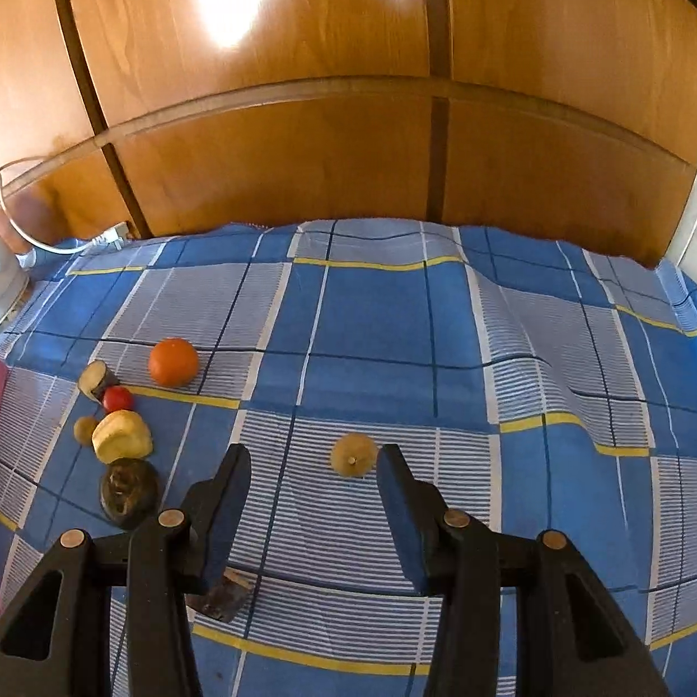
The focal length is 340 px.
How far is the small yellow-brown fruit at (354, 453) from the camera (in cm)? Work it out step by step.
Real span ~ 2.6 cm
Endpoints: (353, 477), (355, 432)
Span in the image = sqrt((355 - 353)**2 + (477 - 432)**2) = 45 px
Depth = focal length * real span / span in the image = 340 * 2.6 / 45 = 19.6 cm
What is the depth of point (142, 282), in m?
0.338
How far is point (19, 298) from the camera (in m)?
0.363
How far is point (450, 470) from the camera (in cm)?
19.1
